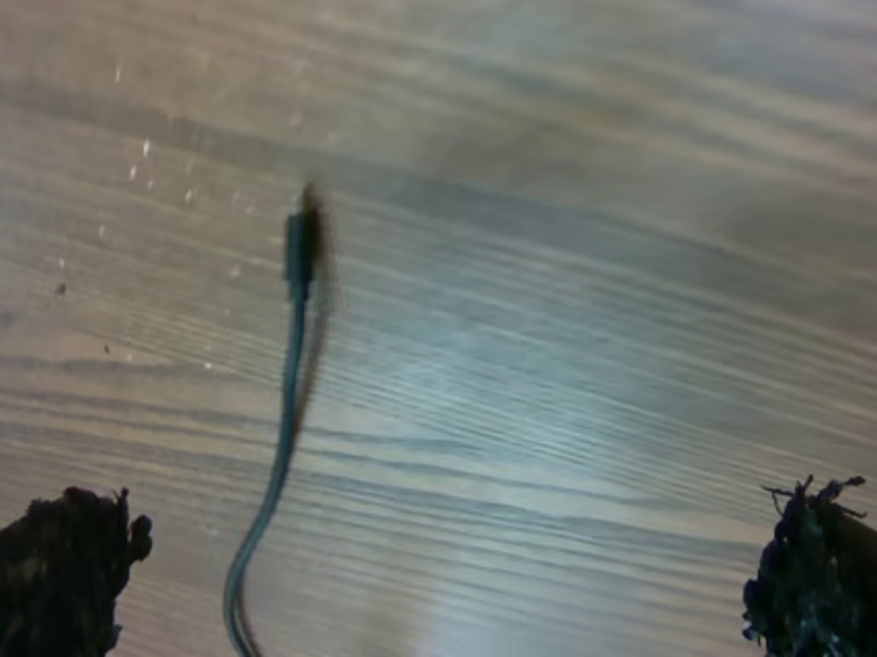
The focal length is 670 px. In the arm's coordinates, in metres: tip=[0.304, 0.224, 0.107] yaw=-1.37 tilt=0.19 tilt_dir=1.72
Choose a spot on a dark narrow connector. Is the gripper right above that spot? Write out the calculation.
Dark narrow connector: pixel (302, 222)
Going straight down, the gripper lands at: (531, 247)
Gap right in the image ~ -0.072 m
Gap up in the image ~ 0.003 m
Image right, in the arm's axes = (cos(yaw), sin(yaw)) = (cos(-1.37), sin(-1.37)) = (0.199, -0.980)
Image up, in the arm's axes = (-sin(yaw), cos(yaw)) = (0.980, 0.199)
Move = gap right * image right + gap up * image up = -0.072 * (0.199, -0.980) + 0.003 * (0.980, 0.199) = (-0.011, 0.071) m
Goal = tip + move = (0.304, 0.224) + (-0.011, 0.071) = (0.293, 0.295) m
Distance to move = sqrt((-0.011)**2 + 0.071**2) = 0.072 m
Lined up (within 0.02 m)? 0.072 >= 0.02, so no
